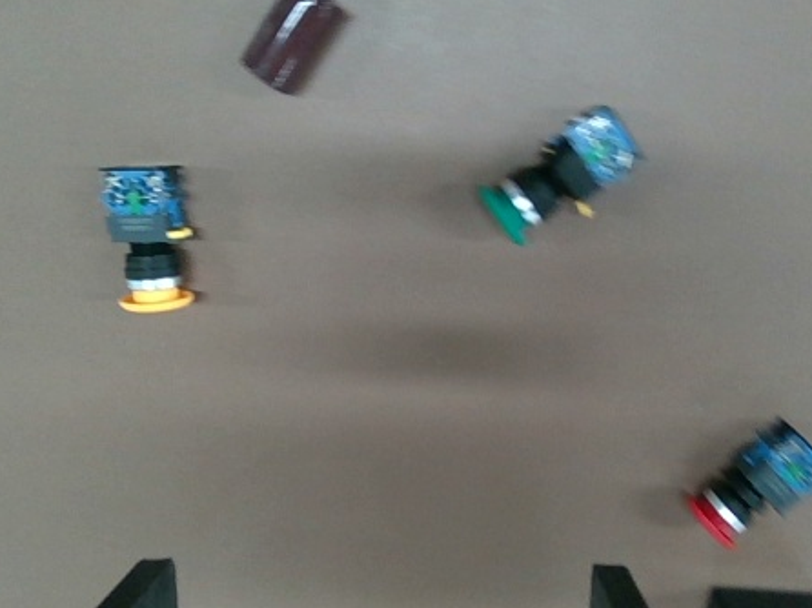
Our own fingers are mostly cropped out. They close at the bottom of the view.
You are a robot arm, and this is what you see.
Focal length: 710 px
What direction, left or right, puts the gripper in line with the red button at x=760, y=486?
=> My answer: right.
How far should the end effector advance along its axis to be level with the red button at x=760, y=486? Roughly is fine.
=> 24 centimeters or so.
